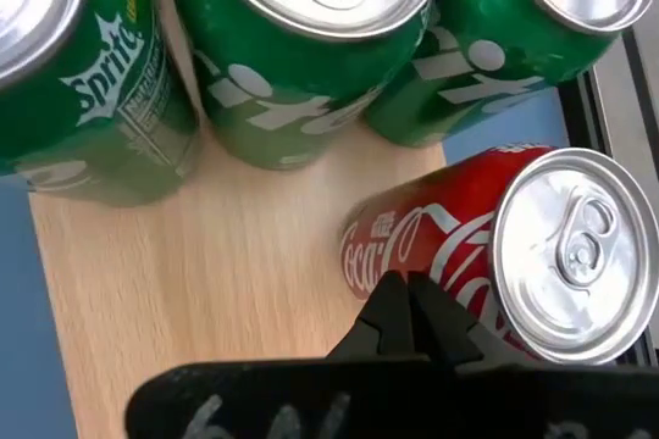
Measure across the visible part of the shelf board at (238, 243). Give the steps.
Real span ≈ 19.2 cm
Edges: (55, 319), (444, 158)
Span in pixels = sqrt((444 - 55)^2 + (319 - 158)^2) = 421 px
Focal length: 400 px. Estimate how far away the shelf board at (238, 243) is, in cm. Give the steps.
Depth = focal length * real span / span in pixels = 400 * 19.2 / 421 = 18.2 cm
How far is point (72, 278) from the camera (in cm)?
16.0
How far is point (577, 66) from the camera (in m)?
0.119
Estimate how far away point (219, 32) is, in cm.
8.8
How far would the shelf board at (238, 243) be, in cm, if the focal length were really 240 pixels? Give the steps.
Depth = focal length * real span / span in pixels = 240 * 19.2 / 421 = 10.9 cm
